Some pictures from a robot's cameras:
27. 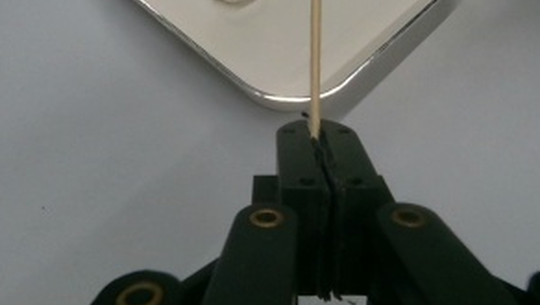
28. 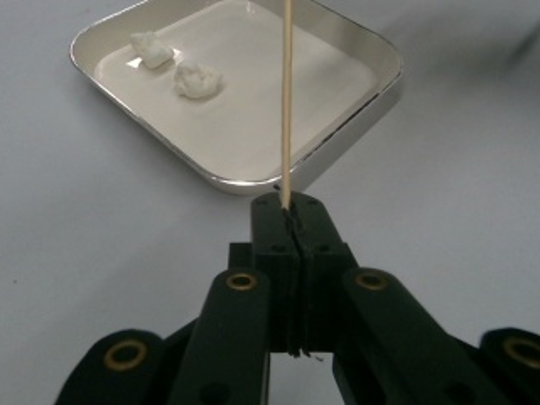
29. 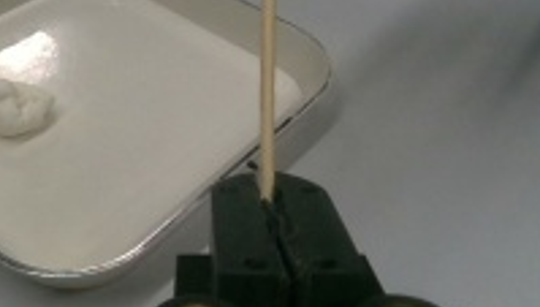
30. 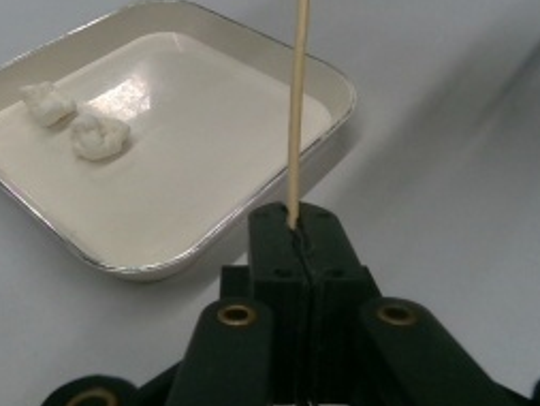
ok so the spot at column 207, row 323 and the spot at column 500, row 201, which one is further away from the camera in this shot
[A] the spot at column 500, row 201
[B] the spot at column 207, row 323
A
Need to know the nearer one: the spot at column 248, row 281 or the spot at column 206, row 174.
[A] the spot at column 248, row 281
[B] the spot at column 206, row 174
A
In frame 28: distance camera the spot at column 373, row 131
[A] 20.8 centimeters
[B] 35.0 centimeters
A
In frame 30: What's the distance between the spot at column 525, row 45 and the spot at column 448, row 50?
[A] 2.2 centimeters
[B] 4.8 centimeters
B
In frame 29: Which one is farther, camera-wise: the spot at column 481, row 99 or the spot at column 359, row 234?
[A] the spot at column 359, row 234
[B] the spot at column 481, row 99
B
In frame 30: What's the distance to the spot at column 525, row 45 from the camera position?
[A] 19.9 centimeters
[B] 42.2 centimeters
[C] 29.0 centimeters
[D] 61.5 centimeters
C
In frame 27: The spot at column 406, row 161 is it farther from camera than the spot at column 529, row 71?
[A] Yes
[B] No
B
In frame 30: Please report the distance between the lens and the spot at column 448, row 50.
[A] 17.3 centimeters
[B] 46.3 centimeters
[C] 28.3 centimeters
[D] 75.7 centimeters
C
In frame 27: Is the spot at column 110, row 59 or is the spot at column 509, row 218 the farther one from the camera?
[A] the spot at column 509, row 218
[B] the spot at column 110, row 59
B
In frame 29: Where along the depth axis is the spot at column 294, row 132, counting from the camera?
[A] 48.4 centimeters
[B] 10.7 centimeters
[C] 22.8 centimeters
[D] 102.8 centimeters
C
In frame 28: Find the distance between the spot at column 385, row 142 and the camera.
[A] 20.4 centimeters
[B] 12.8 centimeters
A
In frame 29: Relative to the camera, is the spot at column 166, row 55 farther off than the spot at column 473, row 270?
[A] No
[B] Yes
B
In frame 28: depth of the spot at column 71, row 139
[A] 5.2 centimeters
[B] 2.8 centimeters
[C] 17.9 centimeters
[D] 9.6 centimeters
C
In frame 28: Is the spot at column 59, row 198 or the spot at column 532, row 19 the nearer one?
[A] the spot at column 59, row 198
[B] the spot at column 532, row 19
A
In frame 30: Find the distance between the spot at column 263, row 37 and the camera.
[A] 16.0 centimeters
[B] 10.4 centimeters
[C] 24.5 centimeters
C
